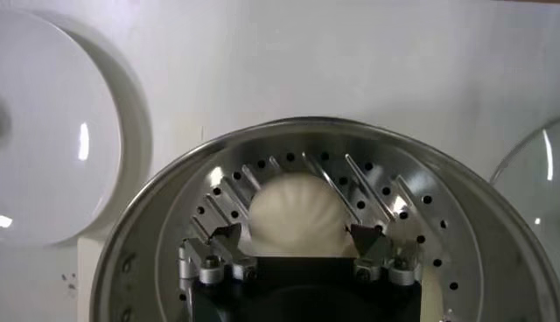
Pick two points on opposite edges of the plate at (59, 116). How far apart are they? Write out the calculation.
Physical size ≈ 29.8 cm
Opposite edges: (60, 30), (60, 240)
Size in pixels = 240 - 30 = 210 px
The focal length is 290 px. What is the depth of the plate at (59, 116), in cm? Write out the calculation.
Depth = focal length × physical size / size in pixels = 290 × 29.8 / 210 = 41.2 cm
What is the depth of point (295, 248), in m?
0.21
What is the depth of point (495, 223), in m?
0.18
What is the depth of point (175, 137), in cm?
39.1
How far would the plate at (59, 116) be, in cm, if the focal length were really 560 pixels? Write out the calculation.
Depth = focal length × physical size / size in pixels = 560 × 29.8 / 210 = 79.5 cm
